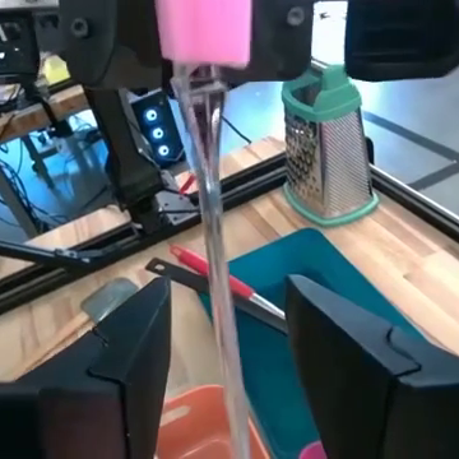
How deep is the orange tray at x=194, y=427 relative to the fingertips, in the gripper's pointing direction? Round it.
The orange tray at x=194, y=427 is 23 cm ahead.

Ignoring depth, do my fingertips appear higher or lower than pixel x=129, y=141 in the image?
The fingertips are lower in the image.

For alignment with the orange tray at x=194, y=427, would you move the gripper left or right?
Hmm, left.

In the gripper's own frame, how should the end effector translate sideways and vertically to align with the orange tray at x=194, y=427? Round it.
It's 1 cm left and 29 cm down in the gripper's frame.

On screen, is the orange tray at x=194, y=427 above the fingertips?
No.

